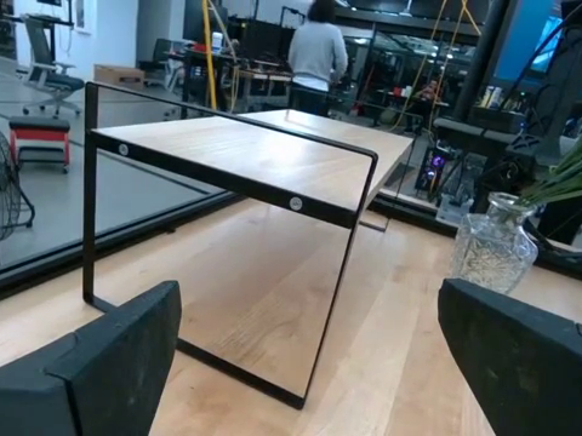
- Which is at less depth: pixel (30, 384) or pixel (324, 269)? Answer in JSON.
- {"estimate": "pixel (30, 384)"}
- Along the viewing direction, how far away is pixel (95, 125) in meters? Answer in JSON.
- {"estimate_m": 0.271}
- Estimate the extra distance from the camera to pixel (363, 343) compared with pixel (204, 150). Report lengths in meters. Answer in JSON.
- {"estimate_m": 0.073}
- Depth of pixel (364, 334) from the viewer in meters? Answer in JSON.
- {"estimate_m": 0.359}
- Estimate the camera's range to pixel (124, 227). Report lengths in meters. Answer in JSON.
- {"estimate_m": 0.420}
